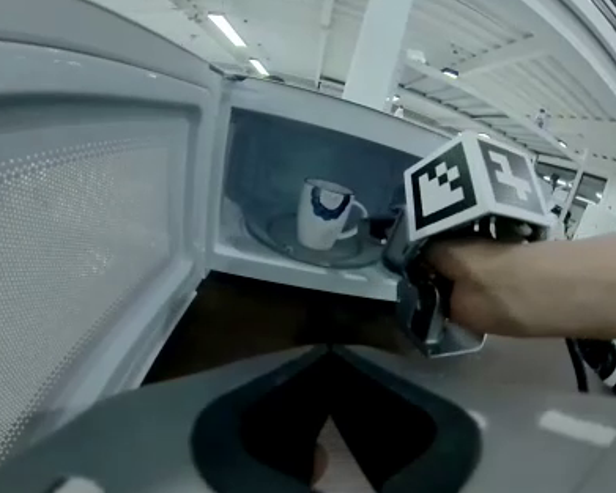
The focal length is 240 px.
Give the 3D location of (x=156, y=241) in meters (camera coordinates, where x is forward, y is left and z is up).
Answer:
(0.190, 0.131, 0.003)

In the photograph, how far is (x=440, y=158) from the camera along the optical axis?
0.17 m

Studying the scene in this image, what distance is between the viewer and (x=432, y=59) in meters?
2.47

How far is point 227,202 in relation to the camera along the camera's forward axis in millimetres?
380

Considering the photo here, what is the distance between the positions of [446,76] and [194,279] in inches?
63.72

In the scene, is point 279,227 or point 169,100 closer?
point 169,100

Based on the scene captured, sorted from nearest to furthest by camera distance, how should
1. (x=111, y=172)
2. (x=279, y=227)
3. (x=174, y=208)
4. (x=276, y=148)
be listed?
(x=111, y=172), (x=174, y=208), (x=279, y=227), (x=276, y=148)

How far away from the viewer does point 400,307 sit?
0.752ft

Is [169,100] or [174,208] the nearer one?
[169,100]

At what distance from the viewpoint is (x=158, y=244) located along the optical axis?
0.19 metres

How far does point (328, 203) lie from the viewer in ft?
1.00

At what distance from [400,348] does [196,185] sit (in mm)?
297

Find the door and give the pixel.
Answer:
[3,243]

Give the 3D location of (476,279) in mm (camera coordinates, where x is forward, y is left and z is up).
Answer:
(150, -123, -26)

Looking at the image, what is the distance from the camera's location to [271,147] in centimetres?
46.2

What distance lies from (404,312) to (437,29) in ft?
10.26

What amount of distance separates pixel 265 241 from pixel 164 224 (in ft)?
0.50

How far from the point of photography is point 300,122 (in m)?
0.23
